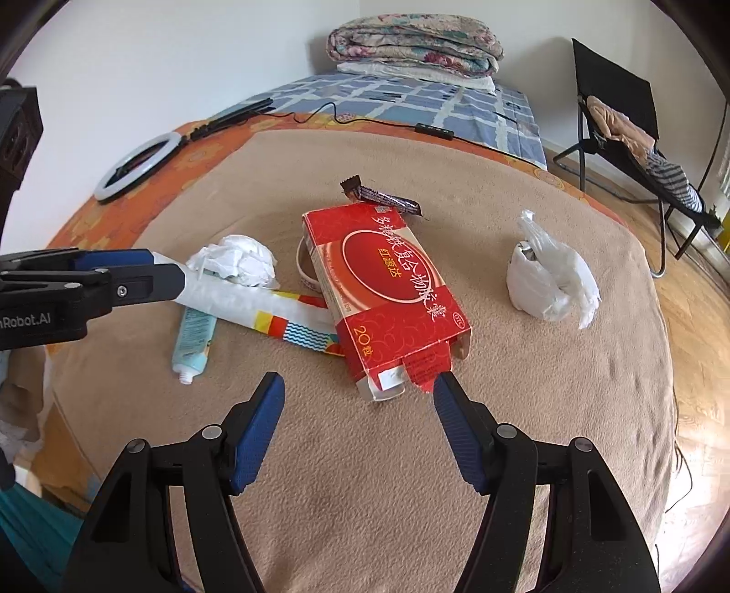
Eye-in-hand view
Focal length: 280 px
Quick check: how far is the spot at [379, 342] from the spot at [427, 314] (m)? A rough figure will do. -> 0.04 metres
farther from camera: the spot at [451, 254] than the spot at [427, 314]? (Y/N) -> Y
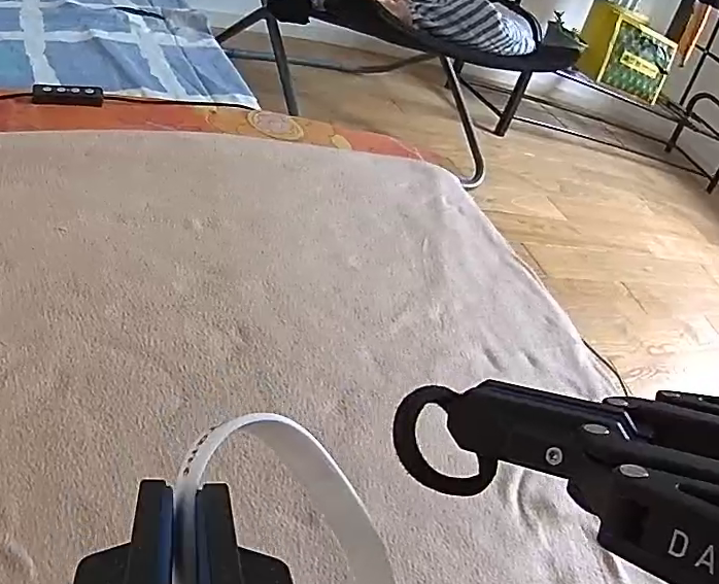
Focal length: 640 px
Quick check: how far is the spot at [100, 523] from the spot at [271, 159] (m)? A rough figure will do. -> 0.36 metres
farther from camera: the spot at [313, 306] than the spot at [430, 240]? (Y/N) -> N
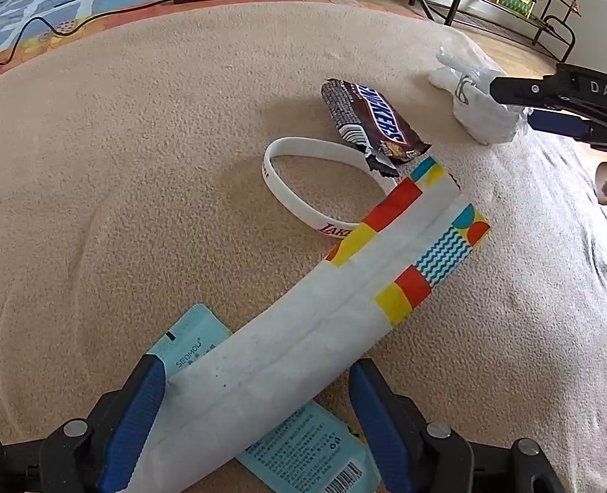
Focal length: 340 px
Quick check: how far is the spot at [65, 313] from the spot at [36, 210] (m)? A rough figure will do. -> 0.07 metres
farther from camera: the spot at [473, 364] than the spot at [255, 391]? (Y/N) -> Y
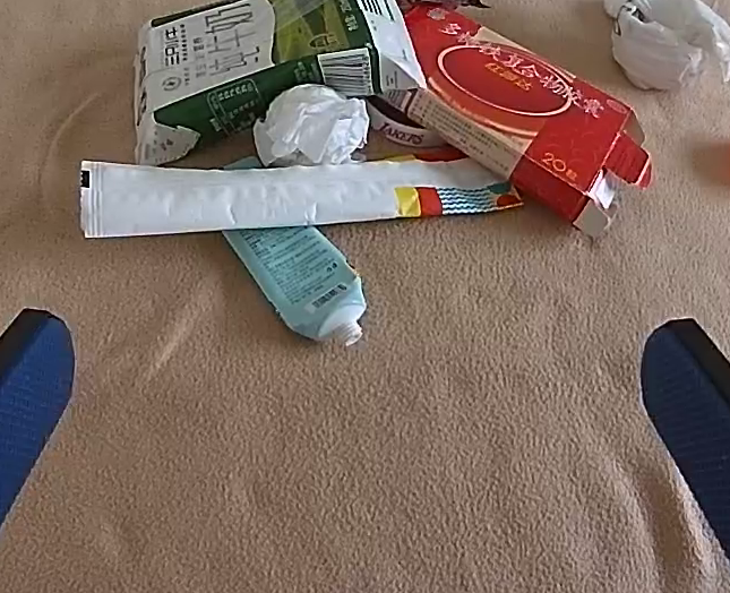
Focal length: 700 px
Quick check: how far is the spot at [306, 583] from the spot at [378, 299] (m)? A rough figure will do. -> 0.12 metres
farther from camera: the spot at [306, 583] than the spot at [370, 405]? (Y/N) -> N
